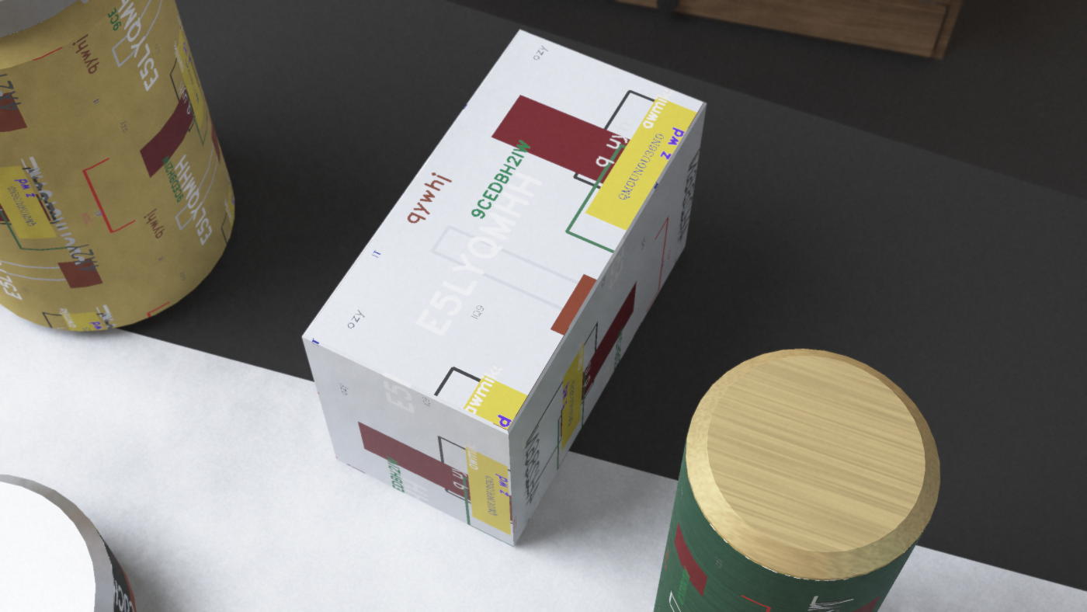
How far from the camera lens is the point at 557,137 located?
0.413 meters

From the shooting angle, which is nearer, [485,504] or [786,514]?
[786,514]

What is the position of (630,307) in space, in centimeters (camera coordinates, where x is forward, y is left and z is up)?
(44.0, -2.7, 0.0)

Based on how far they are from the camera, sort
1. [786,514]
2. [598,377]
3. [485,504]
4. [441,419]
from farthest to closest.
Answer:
[598,377] > [485,504] > [441,419] > [786,514]

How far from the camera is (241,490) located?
43.8cm

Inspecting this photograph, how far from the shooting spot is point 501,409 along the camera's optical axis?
367mm

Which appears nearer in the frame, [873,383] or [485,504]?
[873,383]

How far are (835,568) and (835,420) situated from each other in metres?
0.032

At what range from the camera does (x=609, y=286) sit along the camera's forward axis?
0.402 m

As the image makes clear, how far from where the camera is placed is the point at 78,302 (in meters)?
0.446

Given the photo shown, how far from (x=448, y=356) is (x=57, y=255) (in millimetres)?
132

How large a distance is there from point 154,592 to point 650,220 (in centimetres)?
18.1

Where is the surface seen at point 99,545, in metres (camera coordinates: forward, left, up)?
(0.394, 0.122, -0.066)

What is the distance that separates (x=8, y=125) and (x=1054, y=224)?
33.6 cm

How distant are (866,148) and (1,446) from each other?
30.6 centimetres

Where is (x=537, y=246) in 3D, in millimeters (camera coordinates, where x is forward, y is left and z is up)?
(393, 2, 16)

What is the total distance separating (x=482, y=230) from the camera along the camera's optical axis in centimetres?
39.6

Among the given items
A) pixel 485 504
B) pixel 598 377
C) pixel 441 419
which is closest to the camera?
pixel 441 419

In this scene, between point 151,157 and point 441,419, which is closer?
point 441,419

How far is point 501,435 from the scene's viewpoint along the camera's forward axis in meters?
0.366

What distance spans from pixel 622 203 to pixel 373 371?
8.5 cm

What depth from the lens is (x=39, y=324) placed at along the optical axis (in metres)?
0.461

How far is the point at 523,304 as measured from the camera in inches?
15.08
